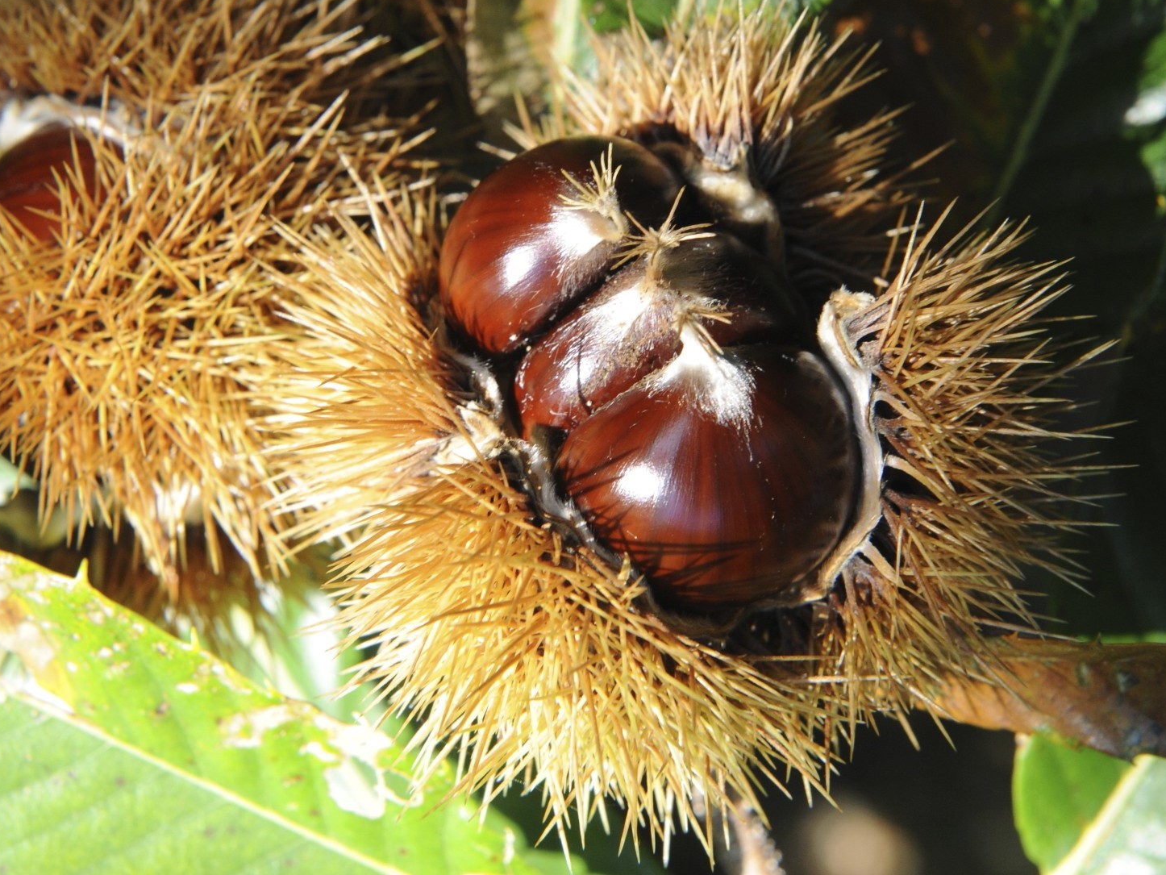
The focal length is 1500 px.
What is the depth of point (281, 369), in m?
0.161
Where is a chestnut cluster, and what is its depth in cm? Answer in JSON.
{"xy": [653, 376], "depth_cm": 14.3}
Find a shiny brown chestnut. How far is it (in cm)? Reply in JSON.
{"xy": [720, 475], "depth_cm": 13.9}
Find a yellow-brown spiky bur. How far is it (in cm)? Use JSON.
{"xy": [514, 499], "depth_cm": 14.5}
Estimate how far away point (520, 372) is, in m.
0.152
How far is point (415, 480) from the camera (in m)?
0.150
